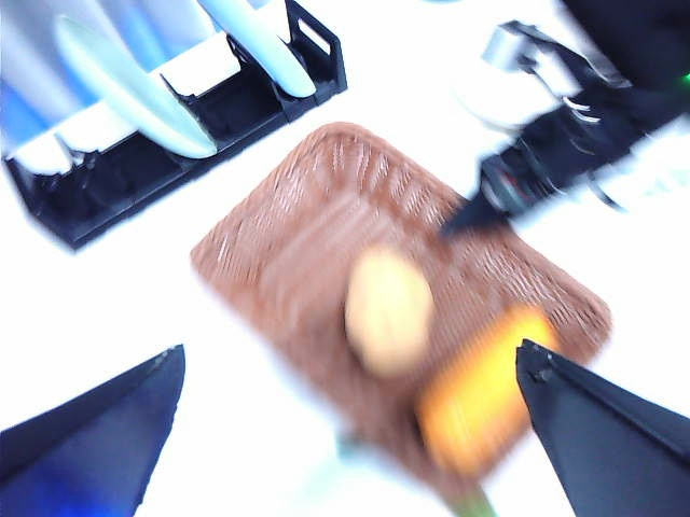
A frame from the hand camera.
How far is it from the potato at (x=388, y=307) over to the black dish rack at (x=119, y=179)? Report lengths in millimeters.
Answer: Roughly 394 millimeters.
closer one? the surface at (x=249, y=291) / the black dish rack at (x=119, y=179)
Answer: The nearer one is the surface at (x=249, y=291).
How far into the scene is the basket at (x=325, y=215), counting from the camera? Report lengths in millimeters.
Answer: Around 538 millimeters.
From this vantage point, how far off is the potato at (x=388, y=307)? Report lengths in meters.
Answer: The camera is 0.412 meters from the potato at (x=388, y=307).
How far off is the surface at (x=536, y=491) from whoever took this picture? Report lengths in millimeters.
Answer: It's about 97 millimeters away.
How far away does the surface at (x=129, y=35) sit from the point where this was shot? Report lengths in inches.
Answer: I'd say 26.1 inches.
